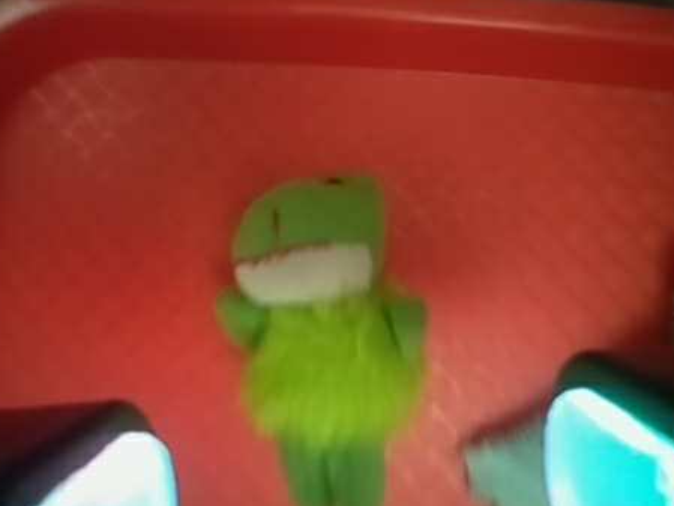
estimated depth of the spot at [403, 215]: 5.4 inches
estimated depth of the spot at [415, 119]: 5.5 inches
estimated depth of the spot at [503, 496]: 5.3 inches
estimated depth of the spot at [671, 138]: 5.5 inches
estimated depth of the spot at [407, 234]: 5.4 inches
estimated depth of the spot at [487, 92]: 5.5 inches
measured distance the spot at [503, 496] to the spot at [527, 380]: 1.3 inches
